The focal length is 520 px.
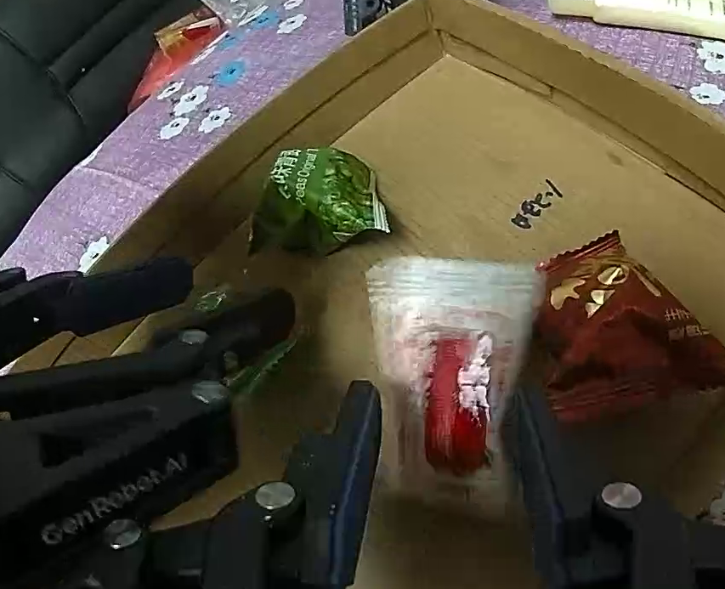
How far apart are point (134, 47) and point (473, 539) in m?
1.072

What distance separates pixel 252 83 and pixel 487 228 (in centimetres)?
18.6

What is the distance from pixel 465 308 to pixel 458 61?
15.4 cm

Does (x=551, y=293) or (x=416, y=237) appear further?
(x=416, y=237)

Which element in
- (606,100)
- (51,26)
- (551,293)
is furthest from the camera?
(51,26)

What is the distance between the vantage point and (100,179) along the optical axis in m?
0.296

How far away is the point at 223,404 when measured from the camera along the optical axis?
0.316 feet

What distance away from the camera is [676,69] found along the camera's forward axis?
0.197 meters

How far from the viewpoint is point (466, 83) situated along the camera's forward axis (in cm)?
22.1

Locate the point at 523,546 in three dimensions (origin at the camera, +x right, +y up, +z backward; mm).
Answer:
(43, -73, -132)

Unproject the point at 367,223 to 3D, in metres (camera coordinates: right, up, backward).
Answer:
(0.001, 0.023, -0.169)

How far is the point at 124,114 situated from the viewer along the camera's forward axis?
92.3cm

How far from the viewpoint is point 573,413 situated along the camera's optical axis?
116 millimetres

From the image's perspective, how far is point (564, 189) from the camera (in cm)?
17.8

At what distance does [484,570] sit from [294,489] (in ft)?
0.264

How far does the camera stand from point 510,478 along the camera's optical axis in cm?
10.8

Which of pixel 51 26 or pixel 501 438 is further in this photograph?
pixel 51 26

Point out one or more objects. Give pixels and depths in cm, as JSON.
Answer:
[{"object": "red label", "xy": [450, 366], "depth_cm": 12.0}, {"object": "dark red foil snack bag", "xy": [620, 331], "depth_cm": 11.6}, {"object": "cream tube", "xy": [680, 5], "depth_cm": 19.3}]
